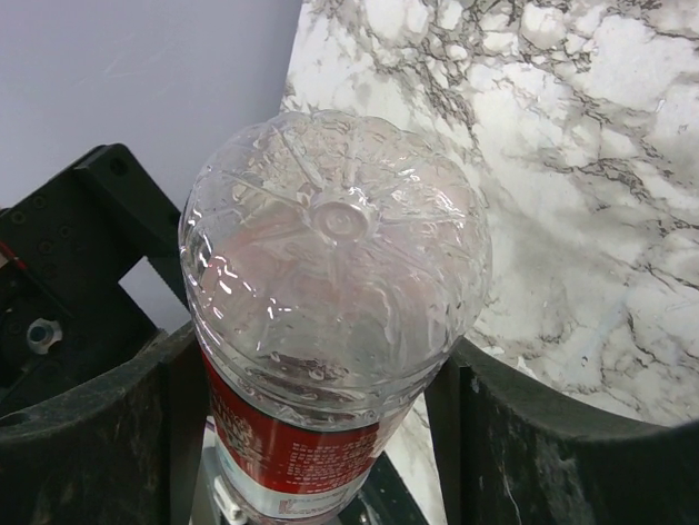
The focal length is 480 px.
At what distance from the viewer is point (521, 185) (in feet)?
1.04

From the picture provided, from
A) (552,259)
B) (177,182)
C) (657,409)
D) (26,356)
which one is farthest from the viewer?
(177,182)

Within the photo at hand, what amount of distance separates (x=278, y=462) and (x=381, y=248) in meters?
0.06

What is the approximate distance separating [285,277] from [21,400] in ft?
0.50

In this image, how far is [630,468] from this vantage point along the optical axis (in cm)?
4.8

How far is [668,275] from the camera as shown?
24.1 centimetres

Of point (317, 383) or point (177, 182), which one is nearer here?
point (317, 383)

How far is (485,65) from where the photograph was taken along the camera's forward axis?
341 millimetres

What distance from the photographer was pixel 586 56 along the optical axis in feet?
0.91

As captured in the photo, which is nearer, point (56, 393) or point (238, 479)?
point (238, 479)

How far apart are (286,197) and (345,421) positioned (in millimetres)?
48

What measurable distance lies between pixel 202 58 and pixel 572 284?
0.54 metres

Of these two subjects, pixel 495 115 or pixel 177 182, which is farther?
pixel 177 182

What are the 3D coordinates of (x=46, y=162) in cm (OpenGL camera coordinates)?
(-38.8, 12.7, -60.3)

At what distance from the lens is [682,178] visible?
0.770 ft

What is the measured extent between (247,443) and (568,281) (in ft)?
0.76

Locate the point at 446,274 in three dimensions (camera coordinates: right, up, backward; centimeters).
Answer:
(1.9, -0.2, -9.5)

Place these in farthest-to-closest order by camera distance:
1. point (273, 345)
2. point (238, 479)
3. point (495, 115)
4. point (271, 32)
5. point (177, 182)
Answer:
1. point (177, 182)
2. point (271, 32)
3. point (495, 115)
4. point (238, 479)
5. point (273, 345)

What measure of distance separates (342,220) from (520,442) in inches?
1.98

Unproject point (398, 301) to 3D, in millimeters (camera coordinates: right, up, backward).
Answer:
(9, -7, -91)

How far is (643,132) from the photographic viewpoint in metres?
0.25

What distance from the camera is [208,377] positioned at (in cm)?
11.8

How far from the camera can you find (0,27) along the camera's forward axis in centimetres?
51.5
